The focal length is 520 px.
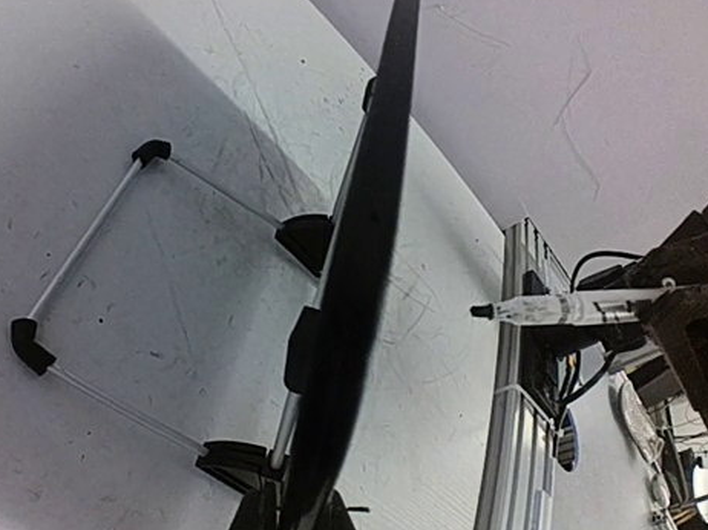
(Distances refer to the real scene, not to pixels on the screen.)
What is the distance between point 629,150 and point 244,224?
523mm

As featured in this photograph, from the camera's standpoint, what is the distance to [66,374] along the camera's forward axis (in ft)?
0.650

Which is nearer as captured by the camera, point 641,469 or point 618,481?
point 618,481

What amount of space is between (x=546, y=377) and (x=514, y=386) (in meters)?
0.069

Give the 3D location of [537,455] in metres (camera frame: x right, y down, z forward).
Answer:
(0.181, 0.185, 0.468)

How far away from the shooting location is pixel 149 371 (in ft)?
0.759

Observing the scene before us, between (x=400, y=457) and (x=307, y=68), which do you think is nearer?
(x=400, y=457)

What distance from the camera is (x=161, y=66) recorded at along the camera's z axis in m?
0.327

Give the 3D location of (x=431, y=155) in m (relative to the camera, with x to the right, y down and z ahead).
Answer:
(0.095, -0.132, 0.623)

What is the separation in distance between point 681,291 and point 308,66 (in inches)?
16.54

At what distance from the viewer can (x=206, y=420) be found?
0.800 ft

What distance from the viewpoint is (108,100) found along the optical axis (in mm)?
278

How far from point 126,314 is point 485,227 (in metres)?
0.505

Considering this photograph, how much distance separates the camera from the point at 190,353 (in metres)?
0.255

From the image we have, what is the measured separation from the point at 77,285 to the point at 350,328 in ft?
0.674

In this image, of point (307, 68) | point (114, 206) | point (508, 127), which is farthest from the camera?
point (508, 127)

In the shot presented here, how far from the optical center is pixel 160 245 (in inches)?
10.54

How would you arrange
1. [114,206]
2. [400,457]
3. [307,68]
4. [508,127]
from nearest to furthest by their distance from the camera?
[114,206] → [400,457] → [307,68] → [508,127]

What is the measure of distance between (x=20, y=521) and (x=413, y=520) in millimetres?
249

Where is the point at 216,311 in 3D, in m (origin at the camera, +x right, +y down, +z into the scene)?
(-0.075, 0.026, 0.279)

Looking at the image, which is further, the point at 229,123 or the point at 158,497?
the point at 229,123

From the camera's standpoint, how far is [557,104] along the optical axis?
1.966ft

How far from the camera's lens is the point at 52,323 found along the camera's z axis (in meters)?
0.202
